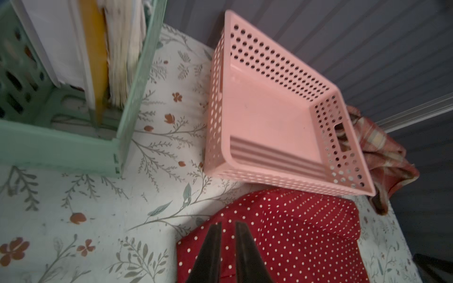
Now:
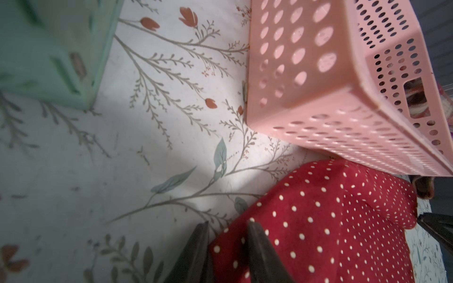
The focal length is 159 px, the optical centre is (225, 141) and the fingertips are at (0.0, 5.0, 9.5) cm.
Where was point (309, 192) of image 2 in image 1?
[240, 210]
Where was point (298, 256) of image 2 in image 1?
[229, 248]
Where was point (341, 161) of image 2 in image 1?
[271, 190]
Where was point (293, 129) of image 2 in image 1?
[228, 175]
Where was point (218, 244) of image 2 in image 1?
[181, 241]
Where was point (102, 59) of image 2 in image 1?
[126, 152]
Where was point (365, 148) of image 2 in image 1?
[280, 180]
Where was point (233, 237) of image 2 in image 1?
[189, 237]
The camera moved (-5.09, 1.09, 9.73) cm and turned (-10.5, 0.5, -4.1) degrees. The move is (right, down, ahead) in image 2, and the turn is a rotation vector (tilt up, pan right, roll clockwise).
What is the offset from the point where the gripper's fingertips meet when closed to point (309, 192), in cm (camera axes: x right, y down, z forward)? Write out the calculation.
Same point in image 1: (240, 210)
Lens distortion: small
Corrected for the turn = (240, 210) rotated by (10.5, -0.5, 4.1) degrees = (234, 178)
Shift in x = 234 − 309 = -75 px
Pixels from centre = 234 − 225 = 9 px
Depth = (focal length × move right − pixels from centre × move ahead) ÷ shift = (159 × (-5.09) − 9 × 9.73) ÷ (-75) = (-809.31 − 87.57) ÷ (-75) = -896.88 ÷ (-75) = 12.0 cm
Right of the camera ≈ 6.3 cm
Down from the camera ≈ 3.6 cm
From the fingertips = (right, down, depth) − fingertips = (6.3, 3.6, 12.0) − (0.0, 5.0, 9.5) = (6.3, -1.4, 2.5) cm
Would closing now pinch that exact spot? no
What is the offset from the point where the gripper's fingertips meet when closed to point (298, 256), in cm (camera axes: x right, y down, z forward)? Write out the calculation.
Same point in image 1: (229, 248)
Lens distortion: small
Corrected for the turn = (229, 248) rotated by (10.5, -0.5, 4.1) degrees = (221, 210)
Shift in x = 221 − 298 = -77 px
Pixels from centre = 221 − 225 = -4 px
Depth = (focal length × move right − pixels from centre × move ahead) ÷ shift = (159 × (-5.09) − (-4) × 9.73) ÷ (-77) = (-809.31 − (-38.92)) ÷ (-77) = -770.39 ÷ (-77) = 10.0 cm
Right of the camera ≈ 4.6 cm
Down from the camera ≈ 6.8 cm
From the fingertips = (right, down, depth) − fingertips = (4.6, 6.8, 10.0) − (0.0, 5.0, 9.5) = (4.6, 1.8, 0.5) cm
Would closing now pinch that exact spot? no
